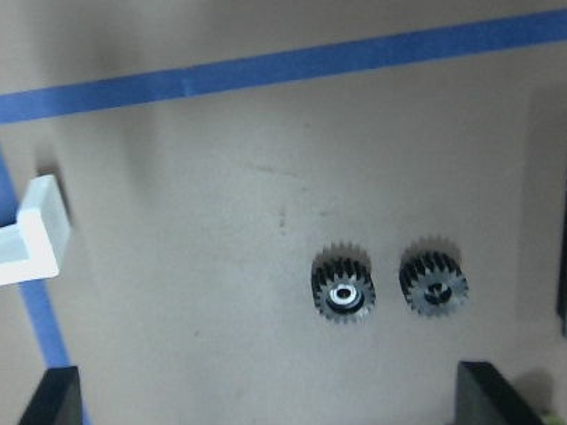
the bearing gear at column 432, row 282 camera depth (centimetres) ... 22.3
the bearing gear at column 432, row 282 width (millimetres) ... 21
